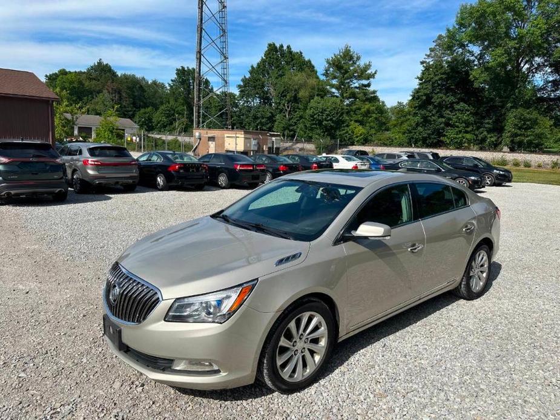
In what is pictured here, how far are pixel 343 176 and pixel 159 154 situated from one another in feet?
39.2

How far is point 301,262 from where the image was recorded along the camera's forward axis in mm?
2941

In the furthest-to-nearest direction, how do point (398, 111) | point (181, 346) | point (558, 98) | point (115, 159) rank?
point (398, 111), point (558, 98), point (115, 159), point (181, 346)

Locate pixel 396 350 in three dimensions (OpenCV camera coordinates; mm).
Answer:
(1055, 1271, 3633)

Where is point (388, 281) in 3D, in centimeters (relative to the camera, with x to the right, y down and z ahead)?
(97, 64, 362)

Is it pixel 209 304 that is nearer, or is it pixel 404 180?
pixel 209 304

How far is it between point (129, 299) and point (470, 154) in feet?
150

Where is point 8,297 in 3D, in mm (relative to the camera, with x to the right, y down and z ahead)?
(-3077, 993, 4566)

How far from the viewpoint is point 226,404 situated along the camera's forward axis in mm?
2850

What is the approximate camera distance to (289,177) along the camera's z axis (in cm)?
448

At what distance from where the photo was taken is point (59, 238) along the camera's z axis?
7285mm

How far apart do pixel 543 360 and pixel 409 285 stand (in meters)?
1.28

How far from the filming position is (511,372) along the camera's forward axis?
335cm

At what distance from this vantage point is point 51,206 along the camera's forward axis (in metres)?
10.6

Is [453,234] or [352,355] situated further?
[453,234]

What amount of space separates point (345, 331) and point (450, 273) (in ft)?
5.70

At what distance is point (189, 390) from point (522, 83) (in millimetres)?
54000

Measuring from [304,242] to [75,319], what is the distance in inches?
101

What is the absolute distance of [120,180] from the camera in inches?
501

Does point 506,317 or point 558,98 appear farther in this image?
point 558,98

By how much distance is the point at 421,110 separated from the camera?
50.0 meters

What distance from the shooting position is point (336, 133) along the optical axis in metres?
56.0

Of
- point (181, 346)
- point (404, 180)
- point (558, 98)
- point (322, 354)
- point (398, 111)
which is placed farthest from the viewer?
point (398, 111)
